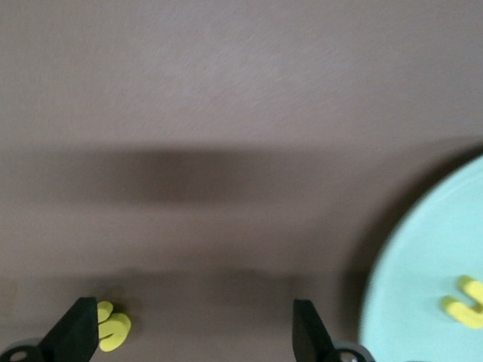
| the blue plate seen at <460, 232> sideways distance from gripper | 13.6 centimetres right |
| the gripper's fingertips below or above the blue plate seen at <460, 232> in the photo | below |
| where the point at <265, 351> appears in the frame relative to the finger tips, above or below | below |
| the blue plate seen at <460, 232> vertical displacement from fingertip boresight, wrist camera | 2.9 centimetres up |
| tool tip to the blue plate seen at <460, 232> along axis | 2.6 centimetres |
